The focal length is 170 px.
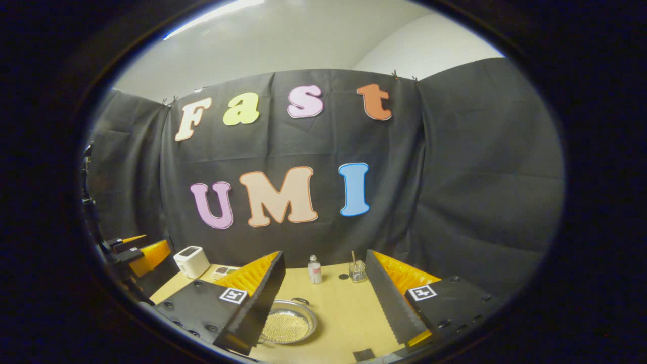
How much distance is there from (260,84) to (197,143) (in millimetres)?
500

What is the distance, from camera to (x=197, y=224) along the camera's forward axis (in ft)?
2.21

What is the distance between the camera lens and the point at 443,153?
0.67 metres

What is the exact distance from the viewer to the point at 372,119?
0.77 m

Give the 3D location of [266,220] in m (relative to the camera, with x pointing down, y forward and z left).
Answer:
(0.202, 0.774, 0.296)

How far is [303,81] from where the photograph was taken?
0.70 m

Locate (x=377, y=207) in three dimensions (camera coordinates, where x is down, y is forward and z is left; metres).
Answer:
(0.132, 0.834, -0.283)

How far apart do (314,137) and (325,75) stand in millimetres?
437

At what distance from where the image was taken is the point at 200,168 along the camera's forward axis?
64.9 cm

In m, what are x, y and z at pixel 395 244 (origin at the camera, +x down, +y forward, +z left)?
(0.428, 0.911, -0.459)

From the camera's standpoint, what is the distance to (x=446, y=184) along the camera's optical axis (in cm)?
66.1

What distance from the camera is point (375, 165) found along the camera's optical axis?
31.78 inches

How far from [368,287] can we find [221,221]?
832mm

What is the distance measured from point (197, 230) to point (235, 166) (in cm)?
49.5

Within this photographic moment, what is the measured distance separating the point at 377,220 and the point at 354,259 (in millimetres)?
273

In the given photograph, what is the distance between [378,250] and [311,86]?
1132 millimetres

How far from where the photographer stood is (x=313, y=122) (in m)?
0.74

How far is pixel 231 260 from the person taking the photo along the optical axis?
73.2cm
